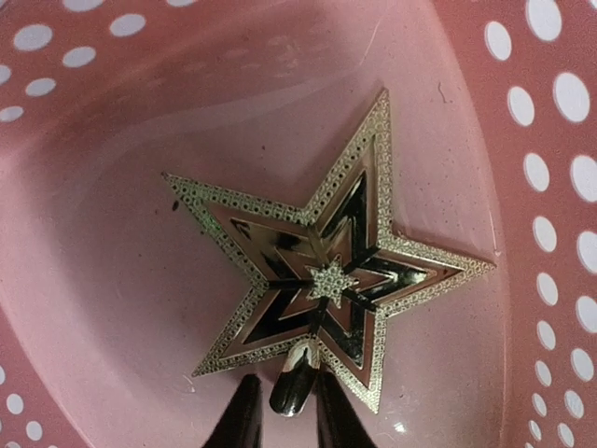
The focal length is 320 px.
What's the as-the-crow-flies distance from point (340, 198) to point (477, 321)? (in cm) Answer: Straight line: 5.9 cm.
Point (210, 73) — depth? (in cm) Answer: Approximately 7.8 cm.
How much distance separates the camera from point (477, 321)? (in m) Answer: The camera is 0.087 m from point (477, 321).
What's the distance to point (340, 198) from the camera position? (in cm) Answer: About 8.2 cm.
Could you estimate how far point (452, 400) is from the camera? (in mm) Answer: About 94 mm from the camera.
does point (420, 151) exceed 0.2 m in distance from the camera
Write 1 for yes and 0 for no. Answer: 0
